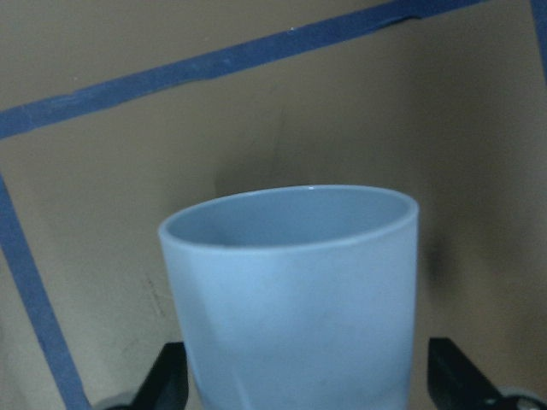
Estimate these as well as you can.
- Of the spot at (454, 379) and the spot at (534, 143), which sits deeper in the scene?
= spot at (534, 143)
- How far into the scene is the spot at (106, 277), counting from the camera? I need it in mm. No need to be exact. Digits only.
= 162
- The spot at (208, 166) — depth? I need it in mm. No need to be exact. Digits only.
= 161
- Find the distance between the spot at (115, 87) and the camera. I need it in mm. No need to be exact. Digits only.
= 154
